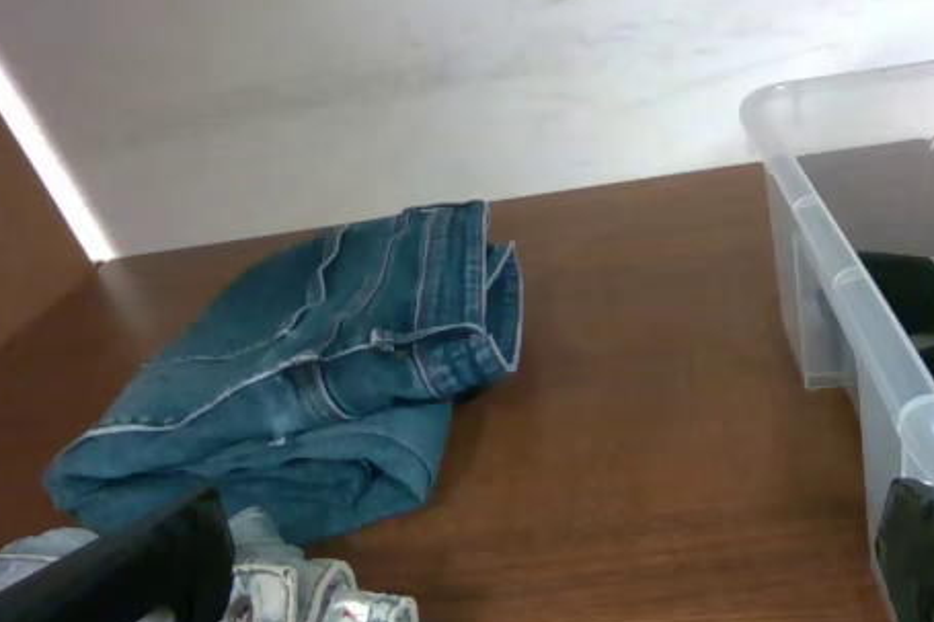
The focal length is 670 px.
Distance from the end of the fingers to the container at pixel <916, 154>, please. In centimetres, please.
33.2 cm
